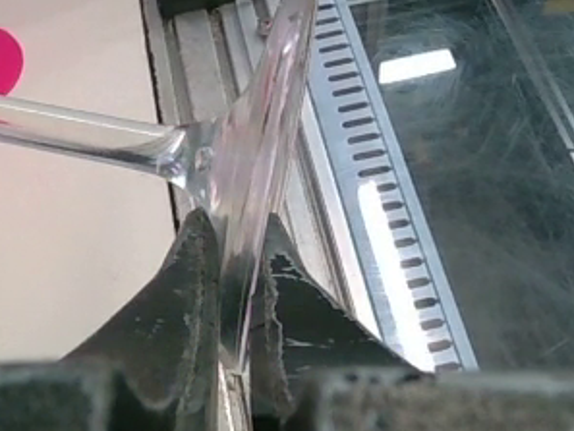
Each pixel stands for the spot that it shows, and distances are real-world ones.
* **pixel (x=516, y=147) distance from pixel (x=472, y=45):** 7.5 centimeters
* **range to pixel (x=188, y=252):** 11.8 centimeters
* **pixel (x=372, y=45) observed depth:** 45.8 centimeters
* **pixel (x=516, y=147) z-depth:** 42.0 centimeters
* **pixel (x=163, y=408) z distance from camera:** 6.4 centimeters
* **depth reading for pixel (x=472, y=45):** 45.4 centimeters
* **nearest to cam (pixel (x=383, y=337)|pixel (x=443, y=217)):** pixel (x=383, y=337)
